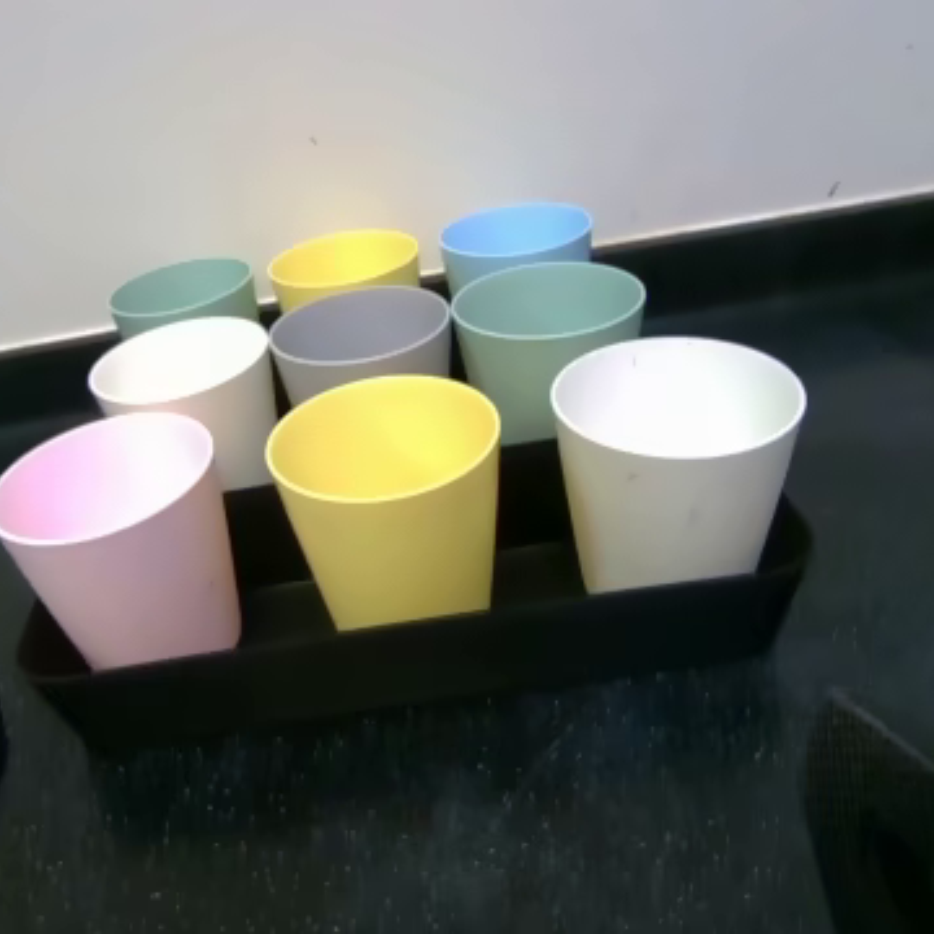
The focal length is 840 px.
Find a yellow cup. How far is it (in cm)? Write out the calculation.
Position in the image: (385, 444)
Edge pixels: (374, 380), (410, 619)
Size in the image = sqrt((410 - 374)^2 + (619 - 380)^2) = 242 px
Actual size: about 8.9 cm
Depth = focal length * actual size / size in the image = 840 * 8.9 / 242 = 30.9 cm
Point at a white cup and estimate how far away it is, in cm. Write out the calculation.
Position in the image: (678, 406)
Edge pixels: (670, 338), (702, 577)
Size in the image = sqrt((702 - 670)^2 + (577 - 338)^2) = 241 px
Actual size: about 8.5 cm
Depth = focal length * actual size / size in the image = 840 * 8.5 / 241 = 29.6 cm
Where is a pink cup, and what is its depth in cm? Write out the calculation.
Position in the image: (136, 546)
Edge pixels: (14, 558), (224, 523)
Size in the image = sqrt((224 - 14)^2 + (558 - 523)^2) = 213 px
Actual size: about 6.8 cm
Depth = focal length * actual size / size in the image = 840 * 6.8 / 213 = 26.8 cm
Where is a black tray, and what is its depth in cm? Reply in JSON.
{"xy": [559, 636], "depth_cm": 27.6}
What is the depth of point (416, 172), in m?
0.490
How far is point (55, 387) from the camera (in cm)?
52.7
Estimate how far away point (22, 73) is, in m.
0.451
